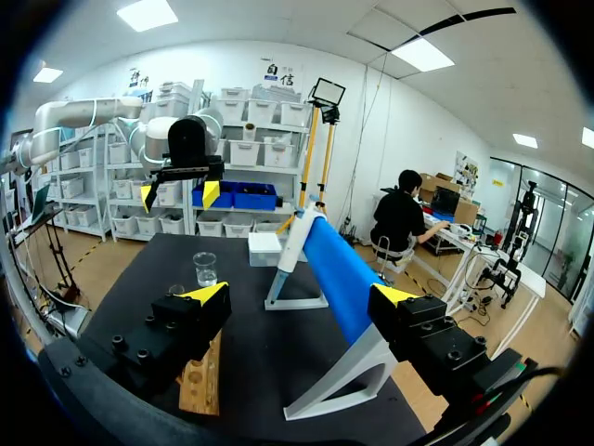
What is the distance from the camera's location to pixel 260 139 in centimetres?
196.9

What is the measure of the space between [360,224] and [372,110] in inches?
67.44

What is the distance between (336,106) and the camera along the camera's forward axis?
1.677 metres

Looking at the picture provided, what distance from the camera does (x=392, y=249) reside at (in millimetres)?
1614

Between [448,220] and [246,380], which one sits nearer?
[246,380]

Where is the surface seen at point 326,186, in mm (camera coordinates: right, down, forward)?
(332, -403, 2537)

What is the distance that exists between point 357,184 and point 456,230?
159.5 cm

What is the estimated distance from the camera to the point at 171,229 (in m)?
1.782

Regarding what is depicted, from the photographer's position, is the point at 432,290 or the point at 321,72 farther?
the point at 321,72

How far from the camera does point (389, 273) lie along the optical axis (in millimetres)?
2032

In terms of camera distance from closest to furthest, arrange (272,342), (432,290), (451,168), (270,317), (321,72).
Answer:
1. (272,342)
2. (270,317)
3. (432,290)
4. (321,72)
5. (451,168)

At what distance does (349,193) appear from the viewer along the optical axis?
8.762 ft

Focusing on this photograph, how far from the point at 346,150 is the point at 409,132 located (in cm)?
123.2

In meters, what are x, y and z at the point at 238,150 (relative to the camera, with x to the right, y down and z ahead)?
(-0.566, -0.595, 1.637)

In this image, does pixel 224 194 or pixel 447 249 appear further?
pixel 447 249

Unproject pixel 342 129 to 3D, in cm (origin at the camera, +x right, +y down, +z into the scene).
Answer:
(53.7, -114.1, 234.7)

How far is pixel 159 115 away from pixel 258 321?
2.078m

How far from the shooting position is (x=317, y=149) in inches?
92.14

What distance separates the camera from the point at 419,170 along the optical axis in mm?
2839

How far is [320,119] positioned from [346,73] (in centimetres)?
82.8

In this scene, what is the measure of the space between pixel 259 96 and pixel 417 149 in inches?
100.32

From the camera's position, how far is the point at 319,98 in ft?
4.893

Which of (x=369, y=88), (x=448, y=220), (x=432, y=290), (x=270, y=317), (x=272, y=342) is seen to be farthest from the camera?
(x=369, y=88)
